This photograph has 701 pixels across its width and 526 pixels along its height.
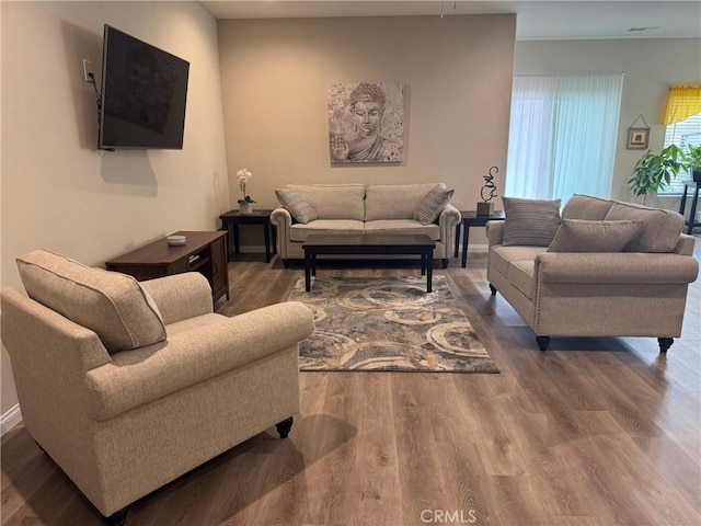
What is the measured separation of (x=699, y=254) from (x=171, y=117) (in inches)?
248

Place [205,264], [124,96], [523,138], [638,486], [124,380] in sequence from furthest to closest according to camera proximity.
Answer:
[523,138], [205,264], [124,96], [638,486], [124,380]

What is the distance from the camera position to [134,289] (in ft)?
5.05

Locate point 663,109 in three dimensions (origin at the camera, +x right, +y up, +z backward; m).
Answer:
(4.56, 2.24, -6.80)

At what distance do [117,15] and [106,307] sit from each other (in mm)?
2716

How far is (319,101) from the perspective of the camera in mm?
5668

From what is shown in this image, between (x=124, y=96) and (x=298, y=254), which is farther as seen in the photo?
(x=298, y=254)

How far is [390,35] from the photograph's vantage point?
551 centimetres

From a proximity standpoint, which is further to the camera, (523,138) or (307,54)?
(523,138)

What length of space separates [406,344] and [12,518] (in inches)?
86.9

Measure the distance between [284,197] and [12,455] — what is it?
3.58m

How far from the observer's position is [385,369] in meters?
2.81

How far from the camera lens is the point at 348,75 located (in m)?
5.61

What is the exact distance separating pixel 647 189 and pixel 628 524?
6.47 meters

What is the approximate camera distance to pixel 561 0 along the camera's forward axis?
482cm

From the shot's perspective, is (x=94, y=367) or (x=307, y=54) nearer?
(x=94, y=367)

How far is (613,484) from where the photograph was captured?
1.84 metres

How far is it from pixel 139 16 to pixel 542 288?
140 inches

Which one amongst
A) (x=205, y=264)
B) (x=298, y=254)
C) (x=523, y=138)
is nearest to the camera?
(x=205, y=264)

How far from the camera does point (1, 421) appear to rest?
2.19 m

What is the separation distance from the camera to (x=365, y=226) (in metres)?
5.17

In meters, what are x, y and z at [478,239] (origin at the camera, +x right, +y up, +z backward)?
(1.66, 0.31, -6.06)

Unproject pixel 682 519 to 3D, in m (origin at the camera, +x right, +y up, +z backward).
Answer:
(1.19, -0.92, -1.66)
